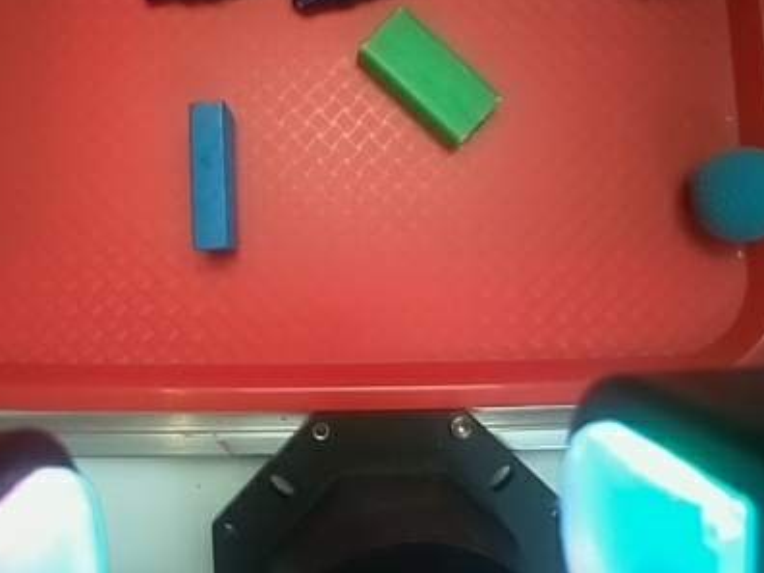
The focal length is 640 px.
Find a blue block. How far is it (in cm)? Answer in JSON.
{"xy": [213, 176], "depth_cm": 26.8}
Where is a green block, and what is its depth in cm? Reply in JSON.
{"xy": [429, 74], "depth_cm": 27.8}
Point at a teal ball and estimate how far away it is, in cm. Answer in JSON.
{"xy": [741, 195], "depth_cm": 26.3}
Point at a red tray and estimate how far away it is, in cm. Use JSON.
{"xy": [334, 354], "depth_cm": 28.4}
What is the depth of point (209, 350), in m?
0.283
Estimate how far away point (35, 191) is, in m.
0.286
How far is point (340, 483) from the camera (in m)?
0.260
